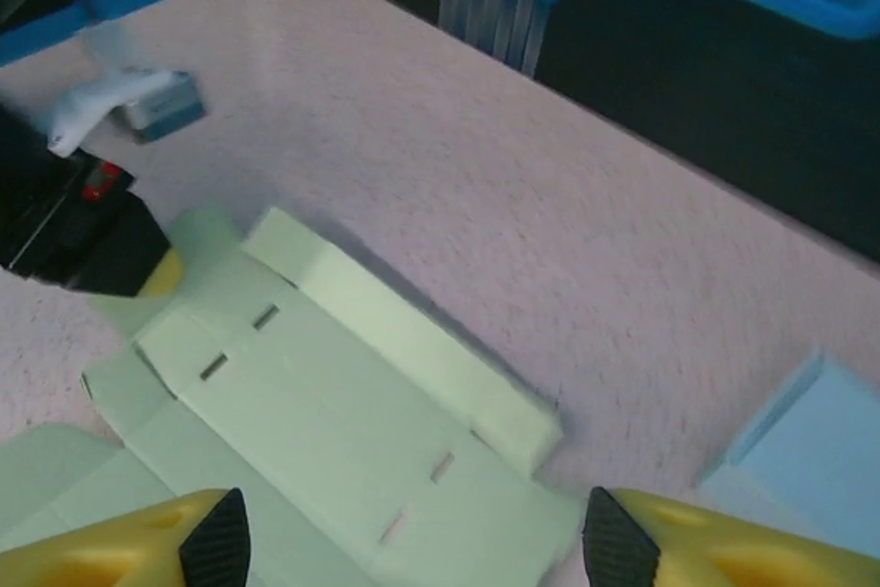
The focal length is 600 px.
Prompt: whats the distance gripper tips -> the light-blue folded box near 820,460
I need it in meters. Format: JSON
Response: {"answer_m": 0.323}

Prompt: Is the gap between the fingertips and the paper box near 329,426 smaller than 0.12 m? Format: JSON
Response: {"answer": false}

